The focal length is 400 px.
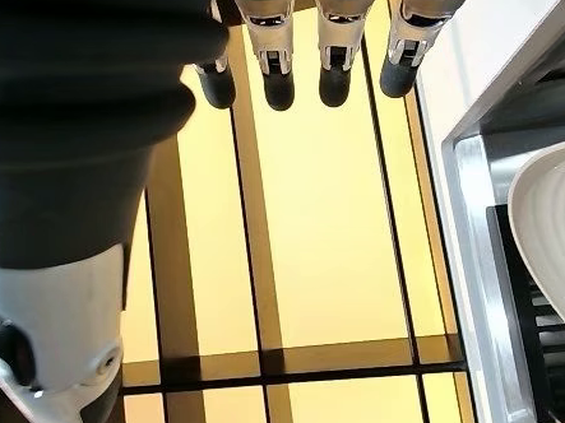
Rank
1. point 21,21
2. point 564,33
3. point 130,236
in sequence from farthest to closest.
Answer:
1. point 564,33
2. point 130,236
3. point 21,21

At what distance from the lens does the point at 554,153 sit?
0.21 meters

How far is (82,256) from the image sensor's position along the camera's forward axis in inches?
2.39

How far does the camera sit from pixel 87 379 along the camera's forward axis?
73mm

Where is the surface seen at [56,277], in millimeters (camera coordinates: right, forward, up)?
(-34, 60, -10)

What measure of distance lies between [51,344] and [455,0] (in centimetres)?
11.0

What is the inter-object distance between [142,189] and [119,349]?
0.108 ft

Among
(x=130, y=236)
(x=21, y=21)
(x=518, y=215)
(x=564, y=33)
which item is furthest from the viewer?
(x=518, y=215)

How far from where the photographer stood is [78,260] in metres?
0.06

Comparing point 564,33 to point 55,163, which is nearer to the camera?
point 55,163

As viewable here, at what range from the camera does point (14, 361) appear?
0.215 ft

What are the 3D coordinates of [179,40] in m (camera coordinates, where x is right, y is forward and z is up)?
(-0.015, 0.057, 0.024)

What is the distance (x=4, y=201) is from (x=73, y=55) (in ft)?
0.07

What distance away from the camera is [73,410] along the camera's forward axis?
0.07 metres

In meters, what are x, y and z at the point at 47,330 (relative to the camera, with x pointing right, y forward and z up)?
(-0.038, 0.065, -0.019)

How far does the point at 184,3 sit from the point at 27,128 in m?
0.03

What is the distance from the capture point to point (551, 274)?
0.27 m

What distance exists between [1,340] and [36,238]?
2.1cm

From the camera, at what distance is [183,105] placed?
0.06 meters

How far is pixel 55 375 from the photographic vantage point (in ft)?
0.23

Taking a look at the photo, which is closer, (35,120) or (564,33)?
(35,120)

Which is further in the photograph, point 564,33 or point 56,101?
point 564,33
